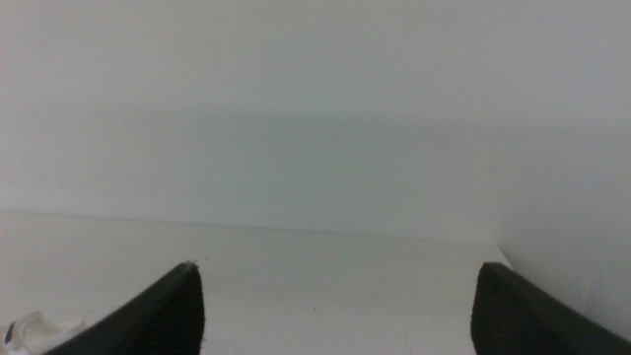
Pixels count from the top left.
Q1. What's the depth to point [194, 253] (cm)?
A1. 59.5

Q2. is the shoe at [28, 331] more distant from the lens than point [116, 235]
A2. No

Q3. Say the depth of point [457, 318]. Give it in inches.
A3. 19.0

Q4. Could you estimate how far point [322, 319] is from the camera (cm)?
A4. 46.9

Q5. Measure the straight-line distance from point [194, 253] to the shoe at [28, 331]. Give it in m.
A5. 0.210

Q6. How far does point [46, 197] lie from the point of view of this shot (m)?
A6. 0.697

